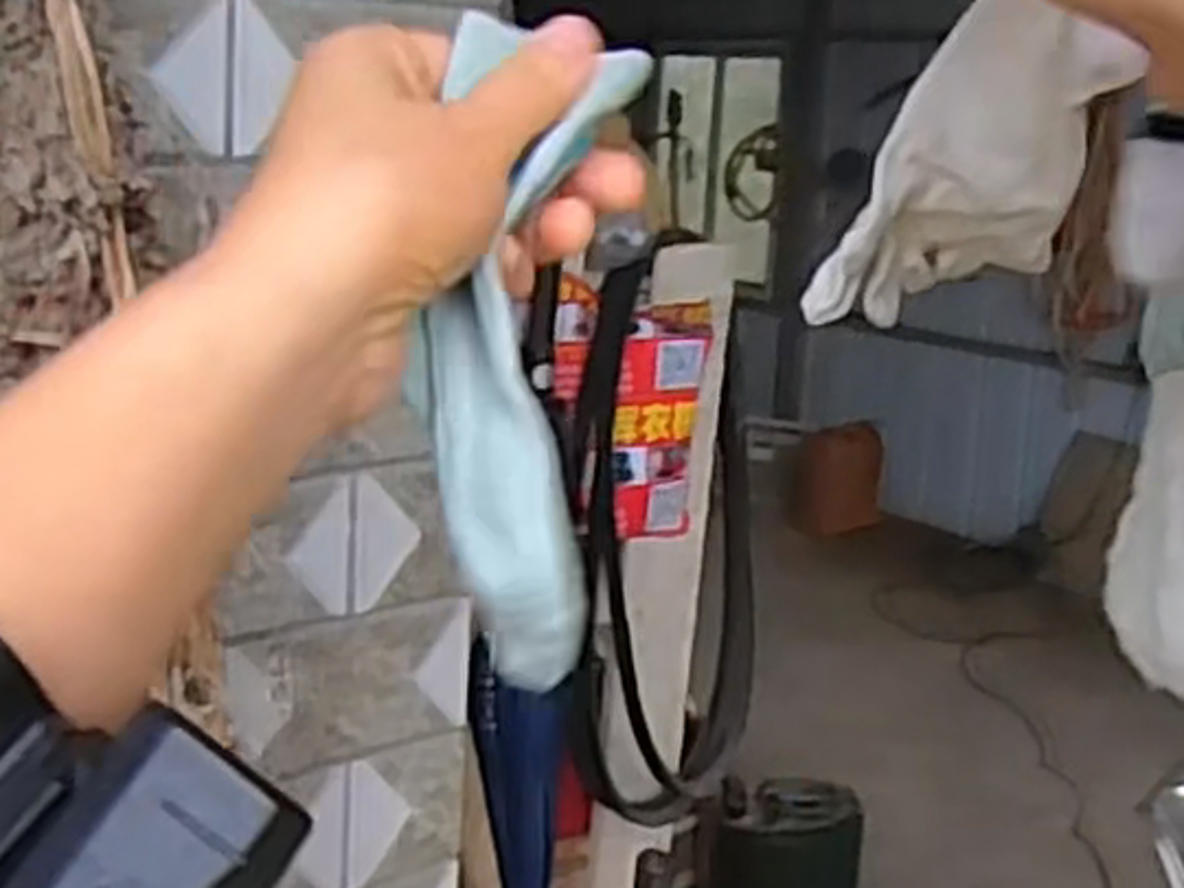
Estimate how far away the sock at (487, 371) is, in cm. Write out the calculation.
Edges: (606, 51), (529, 691)
Real size ~ 15.4 cm
Size in the image = sqrt((606 - 529)**2 + (691 - 51)**2) = 645 px
Focal length ~ 1430 px
Depth = focal length * real size / size in the image = 1430 * 15.4 / 645 = 34.1 cm
